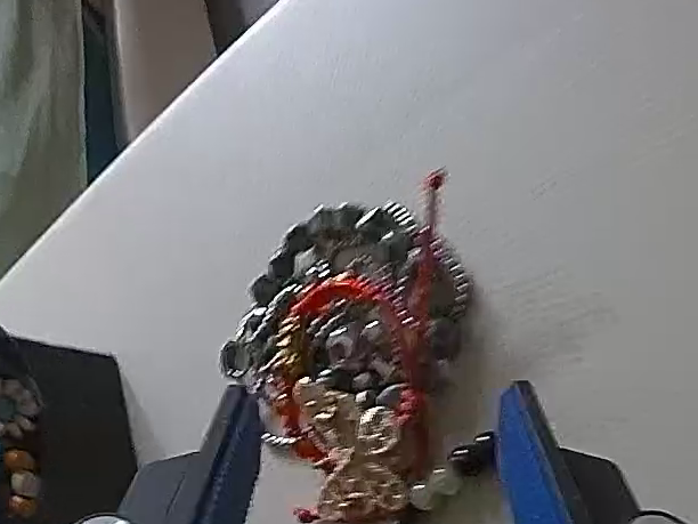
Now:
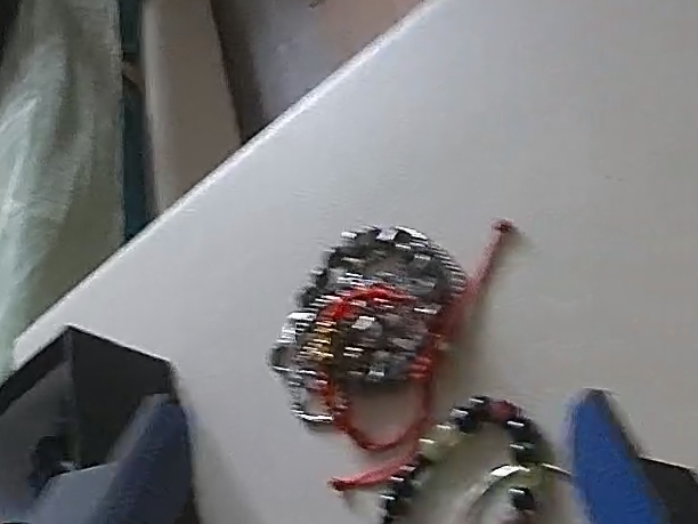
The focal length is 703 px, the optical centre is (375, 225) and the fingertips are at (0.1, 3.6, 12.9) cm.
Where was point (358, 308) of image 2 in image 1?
[328, 306]
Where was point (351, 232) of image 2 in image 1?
[318, 207]
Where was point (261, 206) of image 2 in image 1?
[207, 168]
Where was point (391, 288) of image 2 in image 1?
[368, 283]
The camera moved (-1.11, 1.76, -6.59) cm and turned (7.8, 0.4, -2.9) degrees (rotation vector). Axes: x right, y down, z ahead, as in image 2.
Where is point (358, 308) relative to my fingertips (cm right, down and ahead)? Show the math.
In image 1: (328, 306)
Lens distortion: small
Without the rotation = (328, 306) rotated by (-7.8, -0.4, 2.9) degrees = (315, 402)
Parallax in y = 402 - 308 = 94 px
Pixels from centre = 402 - 225 = 177 px
Depth = (focal length * move down - pixels from centre * move ahead) / parallax = (703 * 1.76 - 177 * (-6.59)) / 94 = (1237.28 - (-1166.43)) / 94 = 2403.71 / 94 = 25.6 cm
Right of the camera = (x - centre x) * depth / focal length = (358 - 375) * 25.6 / 703 = -0.6 cm
Down from the camera = (y - centre y) * depth / focal length = (308 - 225) * 25.6 / 703 = 3.0 cm
From the fingertips = (right, down, depth) - fingertips = (-0.6, 3.0, 25.6) - (0.1, 3.6, 12.9) = (-0.7, -0.6, 12.7) cm
Would closing now pinch that exact spot? no
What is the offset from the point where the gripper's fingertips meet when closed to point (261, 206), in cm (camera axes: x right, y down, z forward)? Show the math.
In image 1: (207, 168)
Lens distortion: small
Without the rotation = (207, 168) rotated by (-7.8, -0.4, 2.9) degrees = (203, 255)
Parallax in x = 203 - 261 = -58 px
Pixels from centre = 203 - 375 = -172 px
Depth = (focal length * move right - pixels from centre * move ahead) / parallax = (703 * (-1.11) - (-172) * (-6.59)) / (-58) = (-780.33 - 1133.48) / (-58) = -1913.81 / (-58) = 33.0 cm
Right of the camera = (x - centre x) * depth / focal length = (261 - 375) * 33.0 / 703 = -5.4 cm
Down from the camera = (y - centre y) * depth / focal length = (206 - 225) * 33.0 / 703 = -0.9 cm
From the fingertips = (right, down, depth) - fingertips = (-5.4, -0.9, 33.0) - (0.1, 3.6, 12.9) = (-5.5, -4.5, 20.1) cm
Would closing now pinch that exact spot? no
